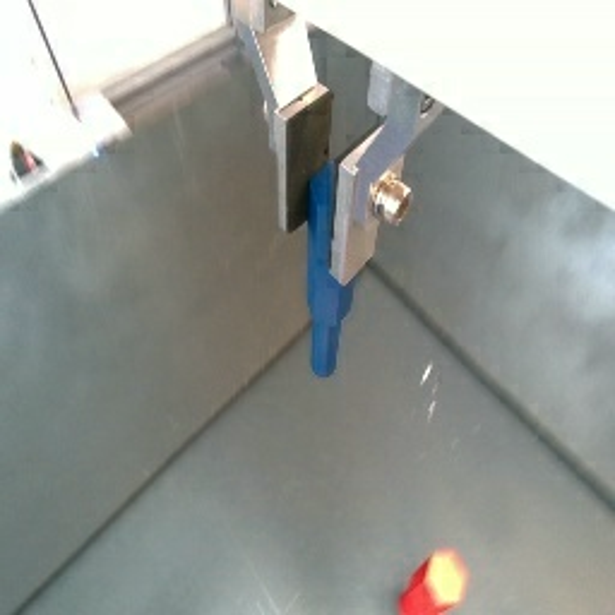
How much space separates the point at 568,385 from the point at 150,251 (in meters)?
0.393

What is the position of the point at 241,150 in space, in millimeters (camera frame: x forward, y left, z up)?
(371, 58, 119)

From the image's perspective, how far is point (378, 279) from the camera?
454 mm

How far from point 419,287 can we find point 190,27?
701 millimetres

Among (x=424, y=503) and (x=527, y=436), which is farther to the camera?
(x=527, y=436)

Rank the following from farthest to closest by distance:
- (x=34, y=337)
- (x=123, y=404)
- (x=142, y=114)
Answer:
1. (x=142, y=114)
2. (x=123, y=404)
3. (x=34, y=337)

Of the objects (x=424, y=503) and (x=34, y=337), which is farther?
(x=424, y=503)

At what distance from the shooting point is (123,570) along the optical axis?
1.033 feet

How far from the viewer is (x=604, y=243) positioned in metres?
0.312

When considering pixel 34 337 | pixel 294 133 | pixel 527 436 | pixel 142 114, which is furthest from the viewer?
pixel 142 114

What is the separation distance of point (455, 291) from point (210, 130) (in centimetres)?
28.0

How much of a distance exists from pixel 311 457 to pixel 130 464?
0.163 meters

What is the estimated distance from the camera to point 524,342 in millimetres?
365

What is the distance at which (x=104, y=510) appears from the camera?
0.323m

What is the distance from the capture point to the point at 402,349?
40.9 cm

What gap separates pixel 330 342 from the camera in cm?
20.2

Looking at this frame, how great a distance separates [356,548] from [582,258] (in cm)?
27.2

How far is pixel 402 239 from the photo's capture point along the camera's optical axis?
0.435 meters

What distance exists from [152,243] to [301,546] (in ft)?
0.779

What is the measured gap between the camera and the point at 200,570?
0.314 metres

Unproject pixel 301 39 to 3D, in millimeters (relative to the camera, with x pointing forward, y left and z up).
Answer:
(127, 0, 69)

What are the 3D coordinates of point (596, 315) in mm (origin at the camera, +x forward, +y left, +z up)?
(325, -259, -4)

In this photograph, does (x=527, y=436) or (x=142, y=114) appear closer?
(x=527, y=436)
